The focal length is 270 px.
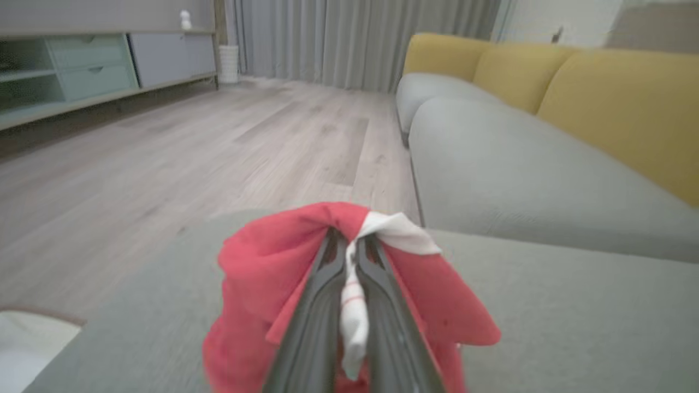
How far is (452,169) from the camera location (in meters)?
0.681

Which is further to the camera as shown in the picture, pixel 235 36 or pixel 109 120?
pixel 235 36

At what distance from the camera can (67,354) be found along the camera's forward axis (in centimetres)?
18.8

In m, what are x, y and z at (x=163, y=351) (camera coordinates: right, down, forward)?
(-0.136, 0.105, 0.190)

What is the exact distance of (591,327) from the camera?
0.736 ft

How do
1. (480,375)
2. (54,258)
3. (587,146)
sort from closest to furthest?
(480,375)
(54,258)
(587,146)

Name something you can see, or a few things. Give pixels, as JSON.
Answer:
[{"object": "garment", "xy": [262, 273]}]

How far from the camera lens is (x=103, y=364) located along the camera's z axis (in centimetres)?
18.1

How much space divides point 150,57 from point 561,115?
7.614ft

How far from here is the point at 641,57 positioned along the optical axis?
84.8 cm

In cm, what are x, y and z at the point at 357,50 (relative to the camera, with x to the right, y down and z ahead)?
(9.5, -182.5, 305.9)

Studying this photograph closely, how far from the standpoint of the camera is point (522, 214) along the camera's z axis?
48.1cm

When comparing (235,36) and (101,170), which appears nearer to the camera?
(101,170)

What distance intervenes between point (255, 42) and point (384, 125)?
2.212 m

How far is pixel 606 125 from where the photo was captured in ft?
2.953

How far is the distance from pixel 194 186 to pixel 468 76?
232.9 cm

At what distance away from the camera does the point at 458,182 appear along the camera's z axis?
62.5 centimetres

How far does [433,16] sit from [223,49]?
2.216 meters
